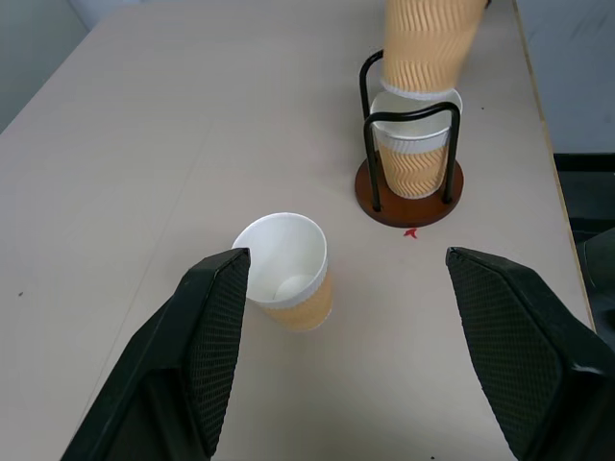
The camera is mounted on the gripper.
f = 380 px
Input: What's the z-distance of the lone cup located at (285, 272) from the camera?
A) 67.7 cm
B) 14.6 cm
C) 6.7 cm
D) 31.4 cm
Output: D
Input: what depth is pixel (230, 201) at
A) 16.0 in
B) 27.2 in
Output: A
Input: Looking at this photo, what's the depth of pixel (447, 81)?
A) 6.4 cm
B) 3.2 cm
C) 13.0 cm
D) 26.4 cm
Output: D
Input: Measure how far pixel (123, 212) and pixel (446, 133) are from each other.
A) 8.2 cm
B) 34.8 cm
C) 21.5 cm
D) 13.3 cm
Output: B
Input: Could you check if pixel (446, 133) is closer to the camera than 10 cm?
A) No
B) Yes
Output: A
